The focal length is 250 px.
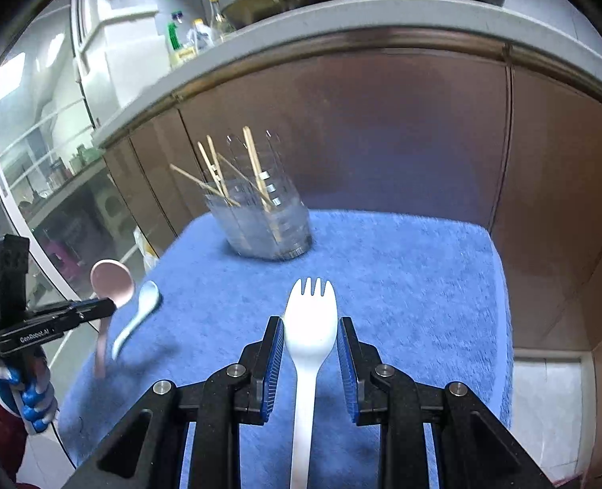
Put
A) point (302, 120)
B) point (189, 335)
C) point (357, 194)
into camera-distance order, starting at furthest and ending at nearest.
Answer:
point (357, 194), point (302, 120), point (189, 335)

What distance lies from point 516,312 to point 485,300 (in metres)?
0.316

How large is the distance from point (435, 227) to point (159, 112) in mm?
595

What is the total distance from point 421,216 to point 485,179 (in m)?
0.125

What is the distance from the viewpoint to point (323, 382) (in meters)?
0.207

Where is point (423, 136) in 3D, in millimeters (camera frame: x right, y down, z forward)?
(165, -151, 283)

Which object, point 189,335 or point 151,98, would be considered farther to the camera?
point 151,98

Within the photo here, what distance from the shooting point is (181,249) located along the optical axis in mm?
457

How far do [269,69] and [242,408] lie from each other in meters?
0.394

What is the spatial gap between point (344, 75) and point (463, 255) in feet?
0.958

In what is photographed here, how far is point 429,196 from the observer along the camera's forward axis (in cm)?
33.7

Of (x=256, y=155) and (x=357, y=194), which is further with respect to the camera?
(x=357, y=194)

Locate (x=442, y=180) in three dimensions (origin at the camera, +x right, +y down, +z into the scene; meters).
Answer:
(0.207, -0.098, 0.310)

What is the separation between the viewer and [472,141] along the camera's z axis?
0.825 ft

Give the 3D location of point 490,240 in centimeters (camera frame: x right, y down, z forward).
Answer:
(28.2, -1.2, 28.7)

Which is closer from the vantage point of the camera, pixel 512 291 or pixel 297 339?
pixel 297 339

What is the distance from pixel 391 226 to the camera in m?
0.360

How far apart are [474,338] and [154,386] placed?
10.62 inches

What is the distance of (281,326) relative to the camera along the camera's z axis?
0.382ft

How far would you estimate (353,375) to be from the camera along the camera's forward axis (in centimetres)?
7.8

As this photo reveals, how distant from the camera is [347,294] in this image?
0.284 meters

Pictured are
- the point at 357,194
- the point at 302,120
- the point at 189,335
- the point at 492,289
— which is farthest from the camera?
the point at 357,194

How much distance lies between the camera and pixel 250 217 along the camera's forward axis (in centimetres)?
31.9
